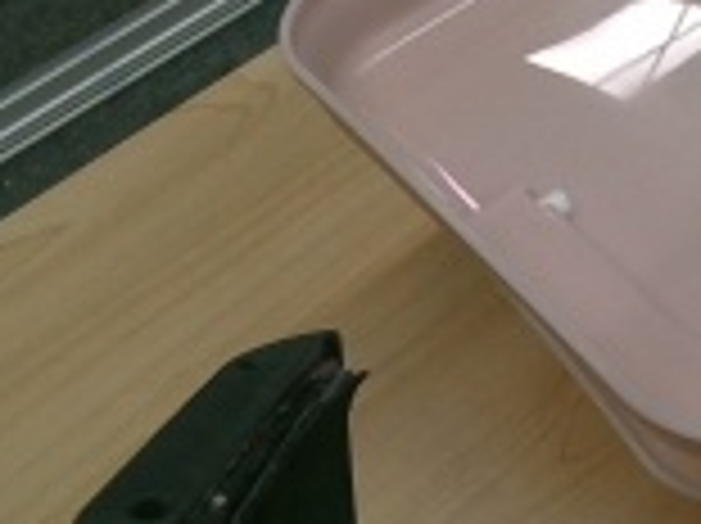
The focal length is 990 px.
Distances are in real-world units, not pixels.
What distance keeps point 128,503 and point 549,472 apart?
21.4 cm

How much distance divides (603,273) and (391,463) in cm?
11.7

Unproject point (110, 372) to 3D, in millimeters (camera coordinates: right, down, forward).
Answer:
(-71, 35, 321)

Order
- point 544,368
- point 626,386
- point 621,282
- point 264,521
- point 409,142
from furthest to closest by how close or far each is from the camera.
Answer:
1. point 544,368
2. point 409,142
3. point 621,282
4. point 626,386
5. point 264,521

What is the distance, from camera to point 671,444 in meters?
0.15

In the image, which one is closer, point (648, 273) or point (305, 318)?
point (648, 273)

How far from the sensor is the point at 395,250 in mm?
319

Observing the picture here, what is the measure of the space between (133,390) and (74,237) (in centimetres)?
6.3

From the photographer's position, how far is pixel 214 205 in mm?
344

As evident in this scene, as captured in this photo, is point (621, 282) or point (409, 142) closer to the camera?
point (621, 282)

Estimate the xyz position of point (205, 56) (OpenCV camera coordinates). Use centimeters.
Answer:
(-15.9, -23.7, 122.7)

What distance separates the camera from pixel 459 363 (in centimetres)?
29.5

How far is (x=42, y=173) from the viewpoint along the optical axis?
1.20 meters

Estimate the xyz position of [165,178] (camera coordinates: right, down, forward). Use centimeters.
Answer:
(-6.0, -2.7, 35.5)

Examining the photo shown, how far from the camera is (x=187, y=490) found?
74 millimetres

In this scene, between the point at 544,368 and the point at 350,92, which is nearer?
the point at 350,92

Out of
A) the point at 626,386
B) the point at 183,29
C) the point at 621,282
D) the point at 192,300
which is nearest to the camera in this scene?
the point at 626,386

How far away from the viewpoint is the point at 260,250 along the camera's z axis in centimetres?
33.1

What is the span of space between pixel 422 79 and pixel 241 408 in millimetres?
164

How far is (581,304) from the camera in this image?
18.3 cm

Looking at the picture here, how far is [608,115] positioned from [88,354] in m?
0.18

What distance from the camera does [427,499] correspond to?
0.904 feet

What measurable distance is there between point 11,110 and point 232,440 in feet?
4.07
